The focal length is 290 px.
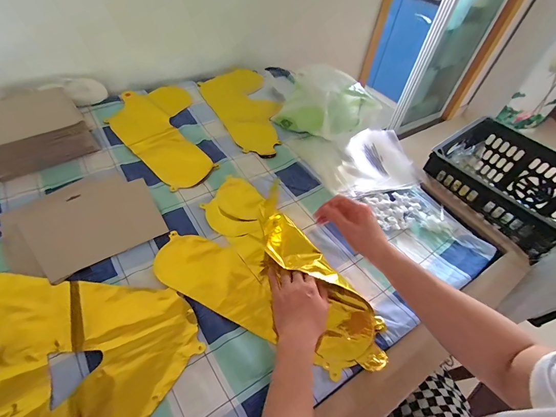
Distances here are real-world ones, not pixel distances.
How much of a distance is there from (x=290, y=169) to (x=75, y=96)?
0.549 meters

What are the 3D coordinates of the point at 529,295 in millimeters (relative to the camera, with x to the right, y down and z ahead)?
(577, 200, 662)

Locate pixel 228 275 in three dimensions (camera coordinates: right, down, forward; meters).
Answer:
(-0.082, 0.112, 0.482)

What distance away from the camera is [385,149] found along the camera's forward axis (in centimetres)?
74.1

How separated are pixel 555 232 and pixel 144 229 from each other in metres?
0.816

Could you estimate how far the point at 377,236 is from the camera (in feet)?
1.382

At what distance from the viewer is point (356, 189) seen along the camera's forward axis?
642 millimetres

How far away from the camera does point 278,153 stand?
69.8 centimetres

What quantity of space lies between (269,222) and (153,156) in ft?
1.047

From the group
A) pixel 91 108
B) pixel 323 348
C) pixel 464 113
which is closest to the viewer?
pixel 323 348

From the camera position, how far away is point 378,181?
2.190 feet

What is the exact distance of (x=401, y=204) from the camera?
62.5 cm

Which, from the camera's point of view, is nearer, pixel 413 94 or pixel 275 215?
pixel 275 215

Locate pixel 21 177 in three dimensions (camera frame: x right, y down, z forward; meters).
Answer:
(-0.506, -0.061, 0.570)

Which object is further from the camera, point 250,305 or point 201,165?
point 201,165

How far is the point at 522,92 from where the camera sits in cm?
208.3

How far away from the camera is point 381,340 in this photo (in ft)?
1.459

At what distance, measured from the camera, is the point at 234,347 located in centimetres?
41.5

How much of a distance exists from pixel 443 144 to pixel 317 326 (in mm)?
580

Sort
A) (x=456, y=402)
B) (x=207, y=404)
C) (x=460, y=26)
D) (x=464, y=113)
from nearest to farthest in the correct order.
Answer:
(x=207, y=404) < (x=456, y=402) < (x=460, y=26) < (x=464, y=113)

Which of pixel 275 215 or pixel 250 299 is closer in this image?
pixel 250 299

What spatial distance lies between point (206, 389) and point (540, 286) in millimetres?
729

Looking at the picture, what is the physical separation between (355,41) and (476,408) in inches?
75.04
